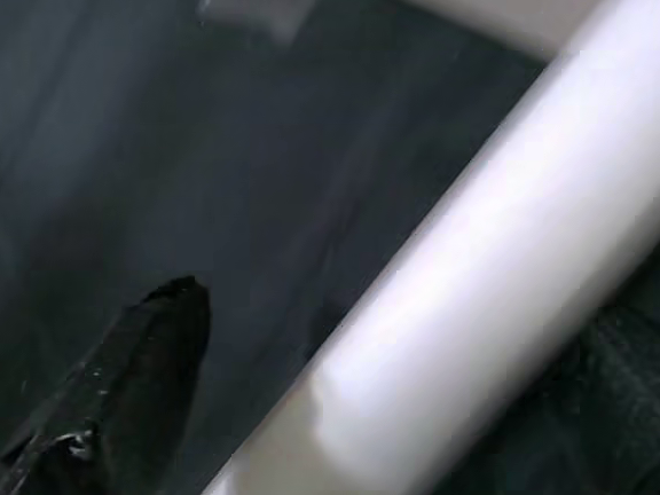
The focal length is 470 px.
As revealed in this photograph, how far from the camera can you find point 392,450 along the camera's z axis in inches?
3.11

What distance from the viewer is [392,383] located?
0.08 m

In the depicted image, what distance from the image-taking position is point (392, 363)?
0.08m

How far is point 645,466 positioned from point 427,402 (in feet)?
0.10

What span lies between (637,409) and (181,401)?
75 millimetres

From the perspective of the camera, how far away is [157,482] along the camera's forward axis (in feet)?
0.25

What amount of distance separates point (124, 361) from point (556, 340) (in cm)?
6.9

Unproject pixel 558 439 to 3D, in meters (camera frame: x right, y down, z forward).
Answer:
(0.043, 0.036, 0.086)

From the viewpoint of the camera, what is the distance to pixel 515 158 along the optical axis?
8.4cm

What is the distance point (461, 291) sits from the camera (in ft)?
0.27

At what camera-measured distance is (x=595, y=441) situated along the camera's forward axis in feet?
0.25

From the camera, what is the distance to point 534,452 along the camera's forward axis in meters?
0.09

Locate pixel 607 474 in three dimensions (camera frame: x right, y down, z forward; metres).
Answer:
(0.043, 0.035, 0.072)

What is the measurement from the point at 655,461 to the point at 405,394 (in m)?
0.04

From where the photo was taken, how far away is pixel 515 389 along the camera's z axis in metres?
0.08

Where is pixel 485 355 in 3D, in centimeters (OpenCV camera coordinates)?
(2.6, 1.8, 7.9)
